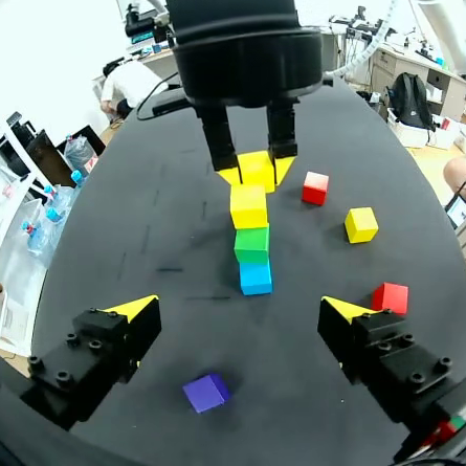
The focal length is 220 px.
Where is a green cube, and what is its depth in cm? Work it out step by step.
Location: (252, 241)
Edges: (251, 228), (251, 263)
Apparent span = 263 - 228 = 35 px
Actual span ≈ 3.3 cm
Depth = focal length · actual span / apparent span = 220 · 3.3 / 35 = 20.7 cm
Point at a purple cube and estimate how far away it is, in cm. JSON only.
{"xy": [205, 393], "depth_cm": 14.7}
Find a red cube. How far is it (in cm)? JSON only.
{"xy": [315, 187], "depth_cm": 26.0}
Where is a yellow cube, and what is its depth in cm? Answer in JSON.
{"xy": [361, 227], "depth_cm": 21.8}
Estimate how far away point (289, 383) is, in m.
0.165
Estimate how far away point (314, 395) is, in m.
0.153
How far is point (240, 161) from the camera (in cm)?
20.2
